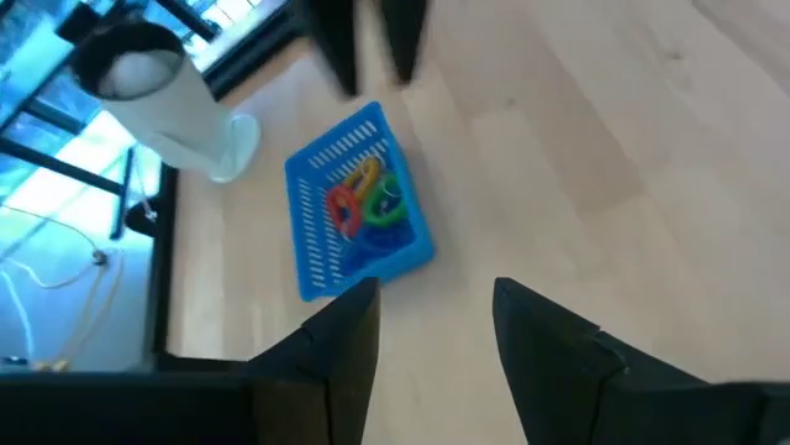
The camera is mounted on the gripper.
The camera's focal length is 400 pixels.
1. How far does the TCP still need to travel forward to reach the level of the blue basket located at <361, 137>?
roughly 29 cm
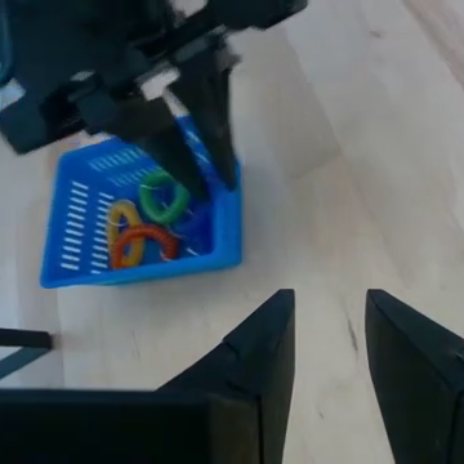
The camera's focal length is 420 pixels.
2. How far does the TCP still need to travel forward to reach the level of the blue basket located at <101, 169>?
roughly 25 cm
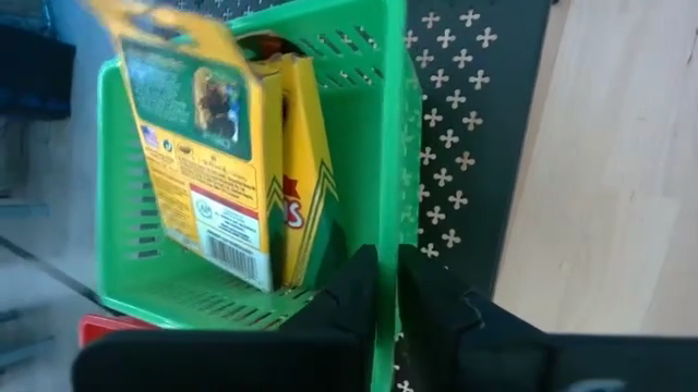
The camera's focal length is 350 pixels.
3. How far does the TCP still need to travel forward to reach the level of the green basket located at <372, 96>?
roughly 7 cm
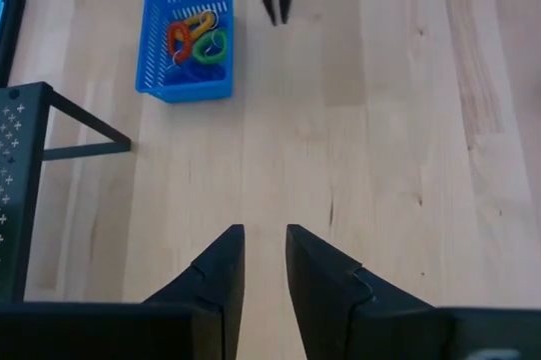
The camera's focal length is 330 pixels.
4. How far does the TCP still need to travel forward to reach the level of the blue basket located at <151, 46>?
roughly 34 cm
